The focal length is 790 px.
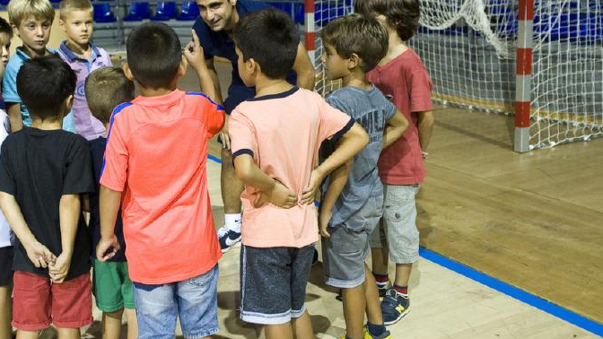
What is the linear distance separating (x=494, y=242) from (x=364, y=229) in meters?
1.50

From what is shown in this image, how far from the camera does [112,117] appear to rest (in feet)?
7.36

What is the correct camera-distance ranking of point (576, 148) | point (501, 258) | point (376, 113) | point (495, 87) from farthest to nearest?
point (495, 87), point (576, 148), point (501, 258), point (376, 113)

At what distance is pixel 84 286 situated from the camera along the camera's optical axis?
2.46 m

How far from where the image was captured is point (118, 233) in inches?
95.4

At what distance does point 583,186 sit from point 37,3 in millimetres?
3442

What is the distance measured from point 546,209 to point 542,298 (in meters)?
1.26

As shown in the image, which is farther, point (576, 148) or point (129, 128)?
point (576, 148)

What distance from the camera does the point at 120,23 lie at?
1336 cm

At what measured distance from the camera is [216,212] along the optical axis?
4609mm

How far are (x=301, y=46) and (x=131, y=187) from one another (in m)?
1.06

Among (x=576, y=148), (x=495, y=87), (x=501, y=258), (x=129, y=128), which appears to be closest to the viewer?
(x=129, y=128)

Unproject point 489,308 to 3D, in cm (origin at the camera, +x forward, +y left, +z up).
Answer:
(327, -77, -57)

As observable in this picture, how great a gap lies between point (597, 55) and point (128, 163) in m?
5.96

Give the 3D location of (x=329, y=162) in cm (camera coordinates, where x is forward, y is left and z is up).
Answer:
(246, -9, 2)

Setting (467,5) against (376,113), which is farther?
(467,5)

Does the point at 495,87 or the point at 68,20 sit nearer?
the point at 68,20

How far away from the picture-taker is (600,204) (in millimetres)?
4625

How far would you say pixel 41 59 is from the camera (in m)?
2.30

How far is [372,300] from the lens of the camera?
293 cm

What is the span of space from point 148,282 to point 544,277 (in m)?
2.03

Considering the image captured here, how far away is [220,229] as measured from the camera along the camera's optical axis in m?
3.96

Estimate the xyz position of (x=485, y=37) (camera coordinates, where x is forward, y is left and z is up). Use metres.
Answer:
(7.80, -1.76, 1.27)
